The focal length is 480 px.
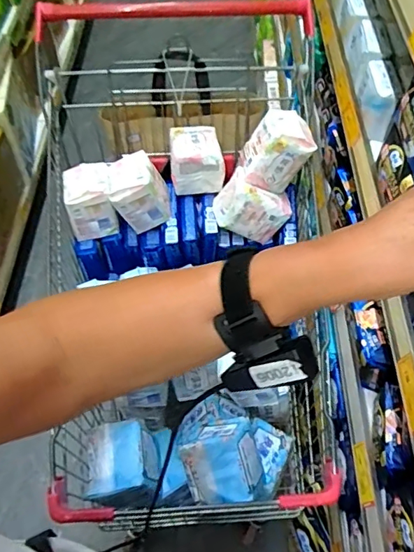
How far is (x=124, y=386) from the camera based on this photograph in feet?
1.228

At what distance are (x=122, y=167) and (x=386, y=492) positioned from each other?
0.719 metres

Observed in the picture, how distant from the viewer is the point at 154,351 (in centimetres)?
34.3

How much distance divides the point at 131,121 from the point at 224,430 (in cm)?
64.7

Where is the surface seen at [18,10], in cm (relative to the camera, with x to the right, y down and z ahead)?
(-67.5, -95.4, 176.0)

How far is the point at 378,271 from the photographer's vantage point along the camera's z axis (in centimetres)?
28.0

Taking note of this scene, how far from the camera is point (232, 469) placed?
75.1 cm

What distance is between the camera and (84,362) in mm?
351

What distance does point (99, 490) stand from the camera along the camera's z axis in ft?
2.514

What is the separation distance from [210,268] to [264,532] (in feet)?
3.702

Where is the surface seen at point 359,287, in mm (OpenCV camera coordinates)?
(92, 7, 287)

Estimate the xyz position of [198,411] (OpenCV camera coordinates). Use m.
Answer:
(-0.014, 0.245, 0.868)

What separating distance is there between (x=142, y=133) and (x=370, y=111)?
47.5 centimetres

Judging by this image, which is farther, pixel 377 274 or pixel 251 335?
pixel 251 335

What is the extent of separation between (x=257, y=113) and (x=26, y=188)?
3.331ft

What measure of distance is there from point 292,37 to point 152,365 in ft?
5.288

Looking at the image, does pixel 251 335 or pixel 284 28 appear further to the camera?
pixel 284 28

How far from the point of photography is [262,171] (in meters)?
0.886

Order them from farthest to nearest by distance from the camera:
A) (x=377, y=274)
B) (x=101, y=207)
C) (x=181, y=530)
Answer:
1. (x=181, y=530)
2. (x=101, y=207)
3. (x=377, y=274)

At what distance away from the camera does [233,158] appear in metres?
1.045

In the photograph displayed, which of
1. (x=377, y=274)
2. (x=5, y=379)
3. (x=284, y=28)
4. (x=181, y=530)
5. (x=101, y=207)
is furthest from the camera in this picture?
(x=284, y=28)

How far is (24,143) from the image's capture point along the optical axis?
67.59 inches
